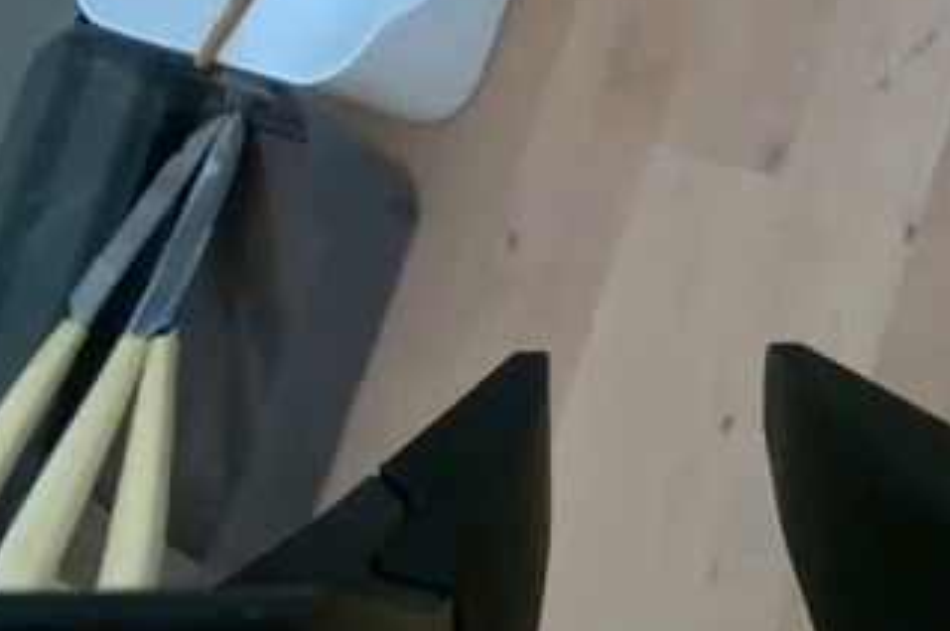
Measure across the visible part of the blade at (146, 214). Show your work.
Actual size ≈ 9.8 cm
Endpoints: (73, 320), (215, 117)
Size in pixels = √((215 − 73)² + (320 − 117)²) = 248 px
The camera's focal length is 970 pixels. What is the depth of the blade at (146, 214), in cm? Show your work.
Distance from the camera = focal length × actual size / size in pixels = 970 × 9.8 / 248 = 38.3 cm
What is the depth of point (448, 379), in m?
0.354
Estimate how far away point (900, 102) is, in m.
0.314
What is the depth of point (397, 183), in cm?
36.0
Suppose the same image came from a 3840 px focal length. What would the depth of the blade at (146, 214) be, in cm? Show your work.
Distance from the camera = focal length × actual size / size in pixels = 3840 × 9.8 / 248 = 151.7 cm
